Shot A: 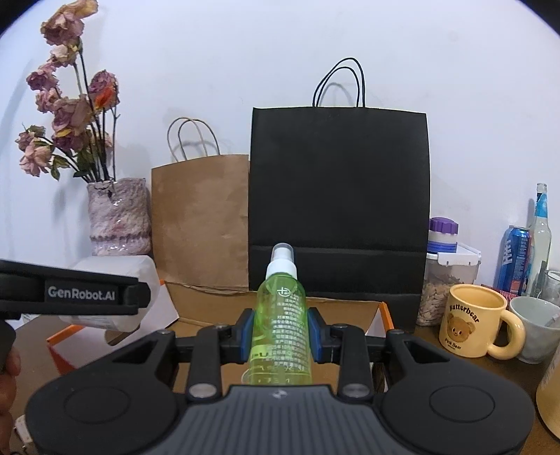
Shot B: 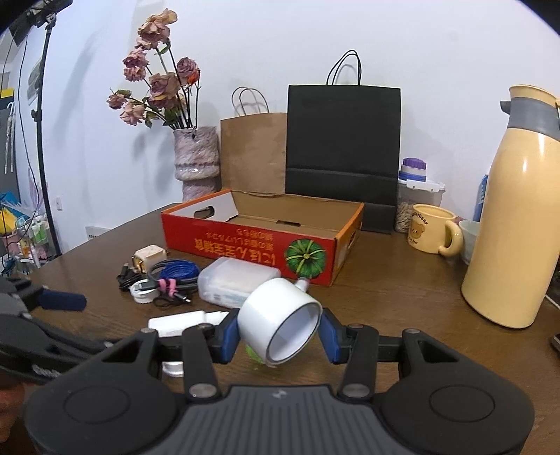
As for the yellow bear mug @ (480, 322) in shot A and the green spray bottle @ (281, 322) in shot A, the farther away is the yellow bear mug.
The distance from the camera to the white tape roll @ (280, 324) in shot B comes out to 11.3 cm.
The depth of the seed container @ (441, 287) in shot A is 34.5 cm.
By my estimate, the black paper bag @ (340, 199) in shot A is 33.7 cm from the camera.
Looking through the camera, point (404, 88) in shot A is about 37.5 cm away.
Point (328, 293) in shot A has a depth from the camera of 36.3 cm.
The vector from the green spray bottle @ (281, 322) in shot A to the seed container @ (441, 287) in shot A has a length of 33.4 cm.
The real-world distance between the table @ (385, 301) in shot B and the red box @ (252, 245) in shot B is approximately 20.3 cm.
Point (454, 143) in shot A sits 38.4 cm from the camera.
